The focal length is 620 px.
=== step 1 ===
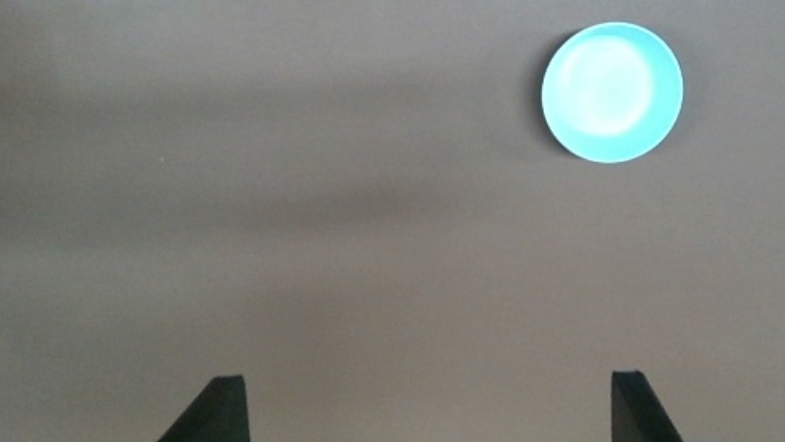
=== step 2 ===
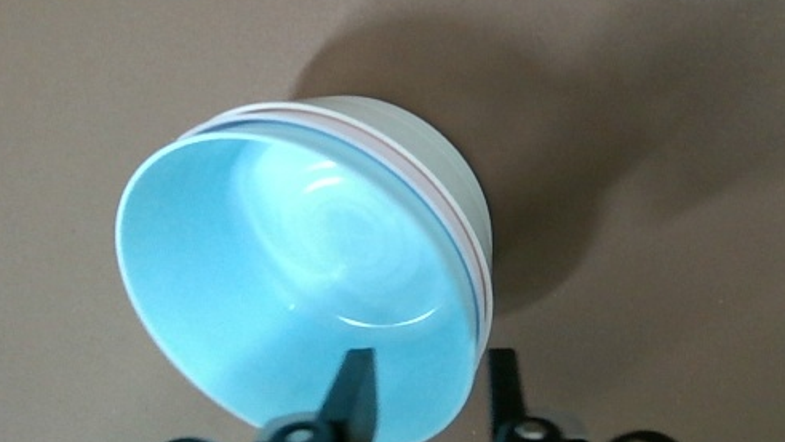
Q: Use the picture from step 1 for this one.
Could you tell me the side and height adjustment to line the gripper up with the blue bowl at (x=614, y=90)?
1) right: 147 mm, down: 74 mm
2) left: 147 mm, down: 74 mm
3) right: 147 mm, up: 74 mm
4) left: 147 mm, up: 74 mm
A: 3)
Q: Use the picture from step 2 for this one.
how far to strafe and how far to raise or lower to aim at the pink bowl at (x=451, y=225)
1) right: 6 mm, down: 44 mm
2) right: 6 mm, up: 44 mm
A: 2)
